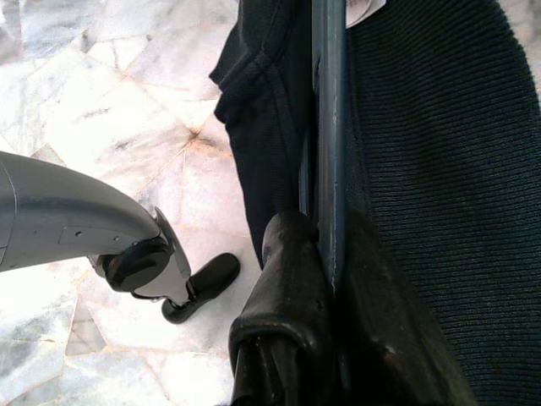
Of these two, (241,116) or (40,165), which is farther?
(40,165)

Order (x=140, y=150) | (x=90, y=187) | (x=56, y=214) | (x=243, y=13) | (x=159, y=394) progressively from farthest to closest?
(x=140, y=150), (x=159, y=394), (x=90, y=187), (x=56, y=214), (x=243, y=13)

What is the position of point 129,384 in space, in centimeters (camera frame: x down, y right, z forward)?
(37.1, -28.3, 68.1)

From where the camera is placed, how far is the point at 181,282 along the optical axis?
0.548 m

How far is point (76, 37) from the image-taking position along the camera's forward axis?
111.3 cm

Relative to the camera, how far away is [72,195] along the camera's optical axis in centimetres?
28.4

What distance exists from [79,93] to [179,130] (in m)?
0.376

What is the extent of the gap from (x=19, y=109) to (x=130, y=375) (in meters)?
0.859

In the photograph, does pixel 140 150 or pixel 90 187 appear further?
pixel 140 150

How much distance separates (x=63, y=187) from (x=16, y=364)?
0.697m

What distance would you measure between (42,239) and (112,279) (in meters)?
0.116

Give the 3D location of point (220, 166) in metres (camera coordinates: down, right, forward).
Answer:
(-0.083, -0.122, 0.828)

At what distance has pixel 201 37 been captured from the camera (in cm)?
101.6

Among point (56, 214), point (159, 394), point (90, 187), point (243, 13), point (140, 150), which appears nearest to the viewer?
point (243, 13)

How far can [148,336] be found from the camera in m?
0.712

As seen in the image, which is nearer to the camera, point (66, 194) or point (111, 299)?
point (66, 194)

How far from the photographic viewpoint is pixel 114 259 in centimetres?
36.5

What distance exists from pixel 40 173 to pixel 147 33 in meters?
0.968

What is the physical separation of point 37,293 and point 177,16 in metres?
0.886

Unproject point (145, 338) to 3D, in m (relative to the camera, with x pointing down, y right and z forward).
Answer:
(0.290, -0.261, 0.710)

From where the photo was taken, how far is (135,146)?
2.924ft

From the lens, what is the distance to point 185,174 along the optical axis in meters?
0.833

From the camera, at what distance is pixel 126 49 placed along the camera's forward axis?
105.1 centimetres
